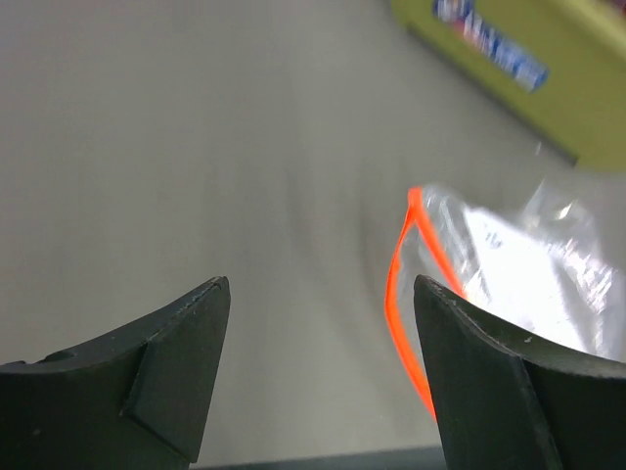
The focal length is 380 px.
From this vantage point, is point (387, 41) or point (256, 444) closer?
point (256, 444)

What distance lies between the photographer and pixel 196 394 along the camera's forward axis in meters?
0.11

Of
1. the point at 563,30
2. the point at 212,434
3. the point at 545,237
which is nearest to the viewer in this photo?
the point at 563,30

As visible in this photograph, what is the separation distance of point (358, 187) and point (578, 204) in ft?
0.80

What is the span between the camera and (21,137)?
37.8 cm

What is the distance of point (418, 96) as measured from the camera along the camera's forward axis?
1.338ft

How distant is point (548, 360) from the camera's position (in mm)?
76

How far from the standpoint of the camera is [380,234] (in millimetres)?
393

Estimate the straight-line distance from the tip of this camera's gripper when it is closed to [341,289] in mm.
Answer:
240

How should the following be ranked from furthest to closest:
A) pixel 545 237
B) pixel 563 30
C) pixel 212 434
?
pixel 545 237, pixel 212 434, pixel 563 30

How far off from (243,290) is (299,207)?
0.10 m

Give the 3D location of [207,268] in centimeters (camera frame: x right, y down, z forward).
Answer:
(-10.9, 3.3, 37.9)

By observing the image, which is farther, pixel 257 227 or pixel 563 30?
pixel 257 227

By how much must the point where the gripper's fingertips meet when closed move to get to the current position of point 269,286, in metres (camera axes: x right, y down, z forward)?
(-0.049, 0.031, 0.232)

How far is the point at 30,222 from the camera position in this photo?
0.37 meters

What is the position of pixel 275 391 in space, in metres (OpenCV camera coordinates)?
(-0.042, 0.152, 0.374)

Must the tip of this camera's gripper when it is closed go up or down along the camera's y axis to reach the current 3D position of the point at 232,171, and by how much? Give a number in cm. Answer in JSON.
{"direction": "up", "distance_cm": 8.4}

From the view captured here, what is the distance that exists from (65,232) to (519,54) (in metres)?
0.45

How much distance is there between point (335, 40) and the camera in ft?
1.33

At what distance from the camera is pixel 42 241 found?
371mm

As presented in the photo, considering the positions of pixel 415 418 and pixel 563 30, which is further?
pixel 415 418

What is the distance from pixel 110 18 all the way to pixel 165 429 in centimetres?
44.4

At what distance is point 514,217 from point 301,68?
0.907 ft

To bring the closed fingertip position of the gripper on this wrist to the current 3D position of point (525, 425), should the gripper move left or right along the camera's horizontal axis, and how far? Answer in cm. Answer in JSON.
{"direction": "right", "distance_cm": 3.5}

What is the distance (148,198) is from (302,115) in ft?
0.58

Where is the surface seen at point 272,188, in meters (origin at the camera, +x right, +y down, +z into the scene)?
(-0.046, -0.048, 0.389)

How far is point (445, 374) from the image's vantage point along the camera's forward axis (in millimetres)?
109
